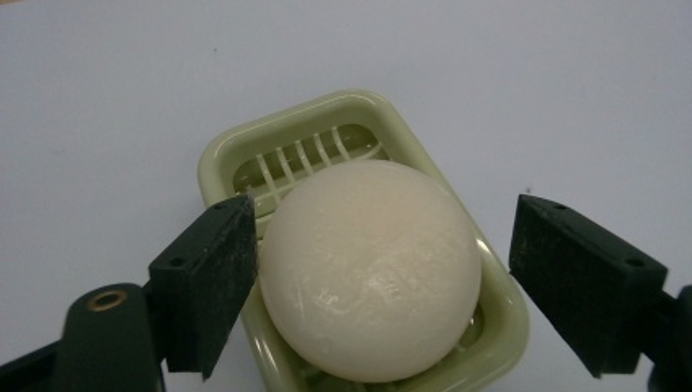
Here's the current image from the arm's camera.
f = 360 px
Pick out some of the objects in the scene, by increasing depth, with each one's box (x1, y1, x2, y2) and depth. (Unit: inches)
1. white round soap: [260, 160, 481, 382]; 3.8 in
2. green plastic soap dish: [197, 90, 529, 392]; 6.0 in

